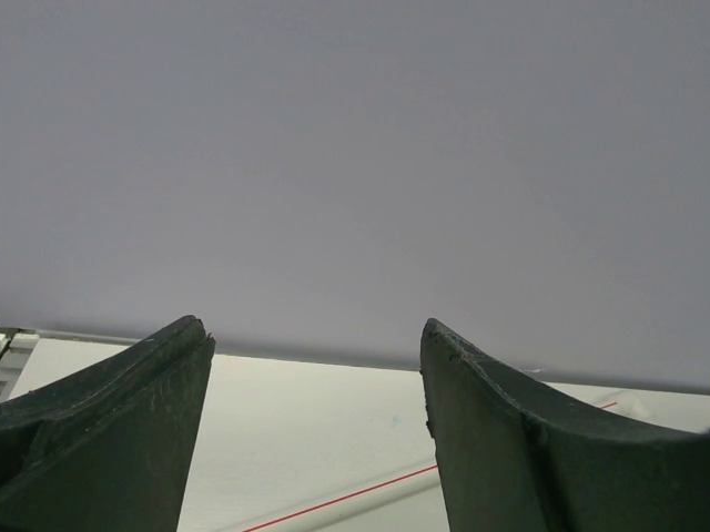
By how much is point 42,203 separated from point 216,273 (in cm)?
18.5

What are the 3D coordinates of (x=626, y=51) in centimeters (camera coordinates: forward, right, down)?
(40.9, 22.4, -17.7)

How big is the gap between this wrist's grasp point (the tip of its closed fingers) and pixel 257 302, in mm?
427

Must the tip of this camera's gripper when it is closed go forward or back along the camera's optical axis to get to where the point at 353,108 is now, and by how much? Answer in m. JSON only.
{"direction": "forward", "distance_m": 0.273}

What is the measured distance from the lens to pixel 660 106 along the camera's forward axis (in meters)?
0.444

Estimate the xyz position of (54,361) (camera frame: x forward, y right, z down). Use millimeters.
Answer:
(538, -351, 112)

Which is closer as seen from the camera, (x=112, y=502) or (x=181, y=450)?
(x=112, y=502)

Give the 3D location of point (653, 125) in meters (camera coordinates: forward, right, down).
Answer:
(0.456, 0.274, -0.129)

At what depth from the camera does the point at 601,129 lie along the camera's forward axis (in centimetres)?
45.4

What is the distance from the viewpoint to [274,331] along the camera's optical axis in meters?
0.596

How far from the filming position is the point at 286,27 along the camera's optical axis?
1.230ft

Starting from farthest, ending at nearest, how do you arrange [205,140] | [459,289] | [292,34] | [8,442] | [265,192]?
1. [459,289]
2. [265,192]
3. [205,140]
4. [292,34]
5. [8,442]

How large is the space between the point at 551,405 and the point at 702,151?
51.3 centimetres

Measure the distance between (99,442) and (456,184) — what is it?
441 mm

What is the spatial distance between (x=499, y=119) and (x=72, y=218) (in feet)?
1.397

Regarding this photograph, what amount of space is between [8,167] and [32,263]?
0.385ft

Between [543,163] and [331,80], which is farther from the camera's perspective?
[543,163]

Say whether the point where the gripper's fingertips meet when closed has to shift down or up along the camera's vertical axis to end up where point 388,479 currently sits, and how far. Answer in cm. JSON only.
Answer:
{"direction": "down", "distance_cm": 21.2}

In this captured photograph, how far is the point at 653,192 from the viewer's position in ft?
1.655

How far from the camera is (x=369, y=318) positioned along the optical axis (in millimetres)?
594

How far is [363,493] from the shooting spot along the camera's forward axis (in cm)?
49.9

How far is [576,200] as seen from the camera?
50.2 centimetres

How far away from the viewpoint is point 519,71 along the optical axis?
1.355 feet

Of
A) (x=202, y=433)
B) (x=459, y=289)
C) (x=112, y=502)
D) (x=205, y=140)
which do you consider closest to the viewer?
(x=112, y=502)

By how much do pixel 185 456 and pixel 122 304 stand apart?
19.10 inches

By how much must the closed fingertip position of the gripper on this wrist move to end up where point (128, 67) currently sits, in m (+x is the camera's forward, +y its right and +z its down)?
(0.235, -0.173, -0.182)

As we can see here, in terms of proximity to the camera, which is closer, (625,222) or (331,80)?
(331,80)
